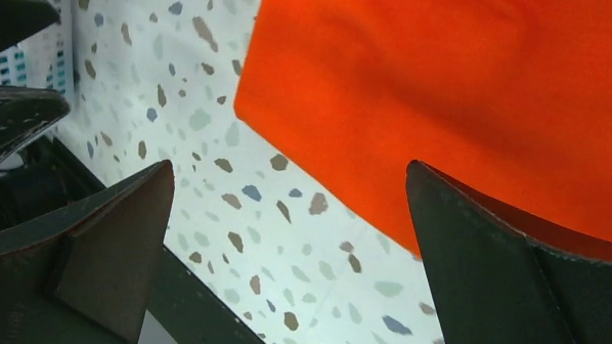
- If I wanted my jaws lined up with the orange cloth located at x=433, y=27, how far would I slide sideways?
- right: 6.3 cm
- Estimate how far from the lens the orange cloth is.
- roughly 17.5 cm
